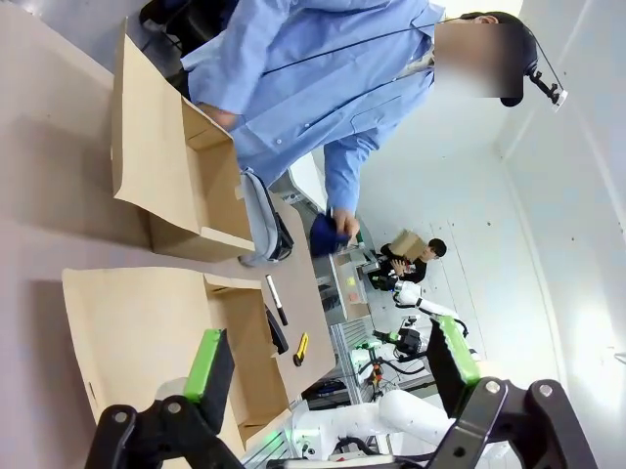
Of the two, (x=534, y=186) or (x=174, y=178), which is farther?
(x=534, y=186)

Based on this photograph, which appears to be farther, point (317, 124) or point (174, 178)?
point (317, 124)

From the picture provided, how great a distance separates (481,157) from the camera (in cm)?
357.0

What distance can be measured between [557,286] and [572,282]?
322 millimetres

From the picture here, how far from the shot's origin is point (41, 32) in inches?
12.48

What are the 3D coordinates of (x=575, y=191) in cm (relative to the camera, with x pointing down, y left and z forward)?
(-37.4, -201.5, 217.8)

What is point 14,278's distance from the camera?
253 mm

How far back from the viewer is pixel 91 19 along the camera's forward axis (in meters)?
1.254

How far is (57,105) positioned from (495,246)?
12.260ft

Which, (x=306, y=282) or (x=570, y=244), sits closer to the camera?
(x=306, y=282)

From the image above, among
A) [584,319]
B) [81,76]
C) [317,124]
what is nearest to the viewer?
[81,76]

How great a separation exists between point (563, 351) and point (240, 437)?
11.776ft

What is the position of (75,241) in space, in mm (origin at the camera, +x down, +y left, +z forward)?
(2, 274, 347)

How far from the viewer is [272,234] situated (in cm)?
79.7

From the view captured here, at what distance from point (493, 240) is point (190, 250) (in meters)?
3.514

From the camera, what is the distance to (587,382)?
2288 millimetres

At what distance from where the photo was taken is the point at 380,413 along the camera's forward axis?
0.926 m

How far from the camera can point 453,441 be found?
70mm

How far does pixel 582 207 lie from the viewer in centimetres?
212.7

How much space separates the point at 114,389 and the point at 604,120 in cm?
256.1

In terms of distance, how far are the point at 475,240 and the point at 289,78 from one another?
3.229 meters

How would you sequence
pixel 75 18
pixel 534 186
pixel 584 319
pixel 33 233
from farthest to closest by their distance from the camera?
pixel 534 186 > pixel 584 319 > pixel 75 18 > pixel 33 233

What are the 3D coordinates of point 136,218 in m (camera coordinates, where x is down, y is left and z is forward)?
(-0.031, 0.253, 0.466)
